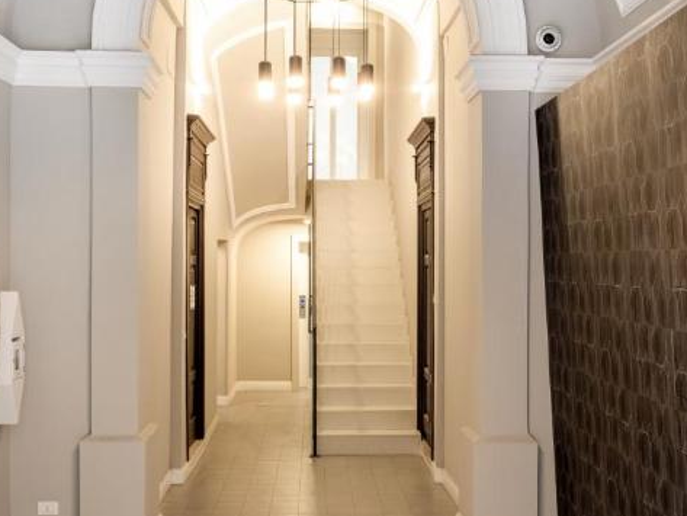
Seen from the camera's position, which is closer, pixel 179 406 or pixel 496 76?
pixel 496 76

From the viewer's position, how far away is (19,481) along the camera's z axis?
5.62 m

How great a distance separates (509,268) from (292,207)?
805 centimetres

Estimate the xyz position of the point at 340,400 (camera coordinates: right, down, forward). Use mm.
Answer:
(-32, 1505, 9798)

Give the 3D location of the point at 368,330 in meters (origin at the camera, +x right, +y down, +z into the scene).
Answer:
(0.29, 0.86, 10.93)

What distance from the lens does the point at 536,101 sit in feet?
19.3

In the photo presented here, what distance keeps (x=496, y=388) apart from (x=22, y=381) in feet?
9.35

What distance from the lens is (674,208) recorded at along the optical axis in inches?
160

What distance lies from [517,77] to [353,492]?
11.8 feet

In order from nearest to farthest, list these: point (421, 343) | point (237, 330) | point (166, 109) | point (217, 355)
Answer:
point (166, 109) → point (421, 343) → point (217, 355) → point (237, 330)

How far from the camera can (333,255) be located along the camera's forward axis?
12.1 m

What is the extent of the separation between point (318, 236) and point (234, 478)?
4.80 metres

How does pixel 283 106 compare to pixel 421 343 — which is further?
pixel 283 106

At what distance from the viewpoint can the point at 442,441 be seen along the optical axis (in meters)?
7.72

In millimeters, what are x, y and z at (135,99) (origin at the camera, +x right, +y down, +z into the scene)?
(-1261, -957, 5677)

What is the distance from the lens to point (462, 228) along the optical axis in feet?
21.4

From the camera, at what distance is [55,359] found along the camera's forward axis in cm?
564

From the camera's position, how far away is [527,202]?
589 cm

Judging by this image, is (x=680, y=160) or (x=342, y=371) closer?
(x=680, y=160)

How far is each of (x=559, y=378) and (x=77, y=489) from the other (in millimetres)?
3021

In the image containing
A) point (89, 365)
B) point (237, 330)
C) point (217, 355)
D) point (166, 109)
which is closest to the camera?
point (89, 365)

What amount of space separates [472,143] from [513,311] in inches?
45.3

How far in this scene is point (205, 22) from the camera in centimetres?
977
